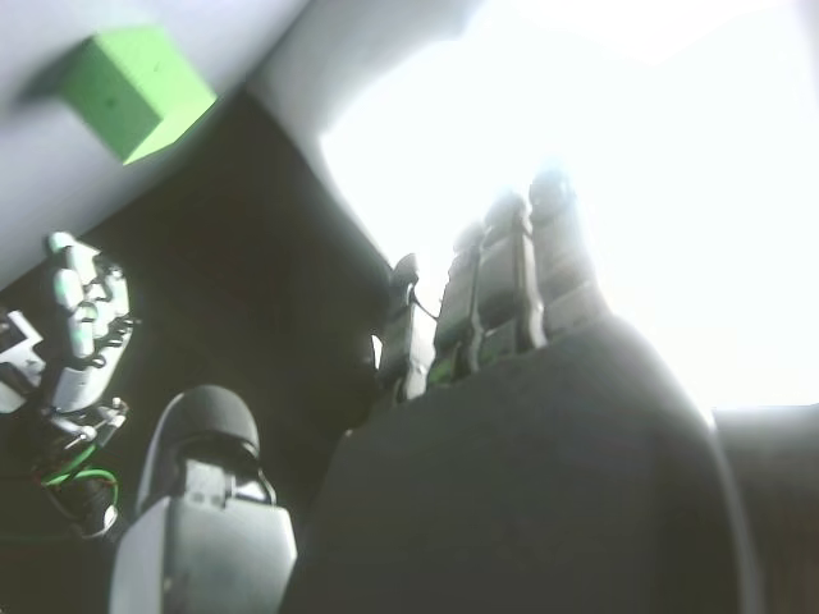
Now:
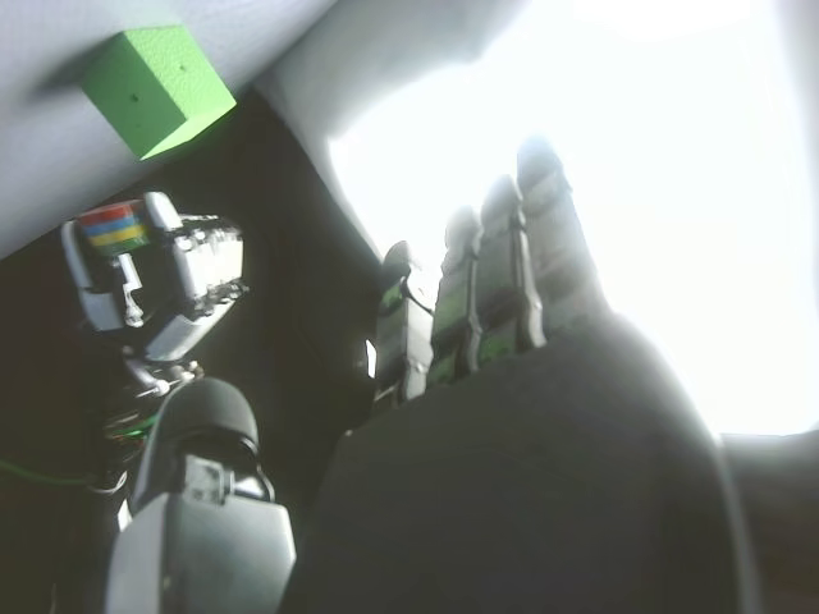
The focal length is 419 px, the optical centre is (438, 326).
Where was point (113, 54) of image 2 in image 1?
[86, 59]
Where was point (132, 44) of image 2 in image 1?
[103, 47]
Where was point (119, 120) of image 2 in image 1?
[99, 126]
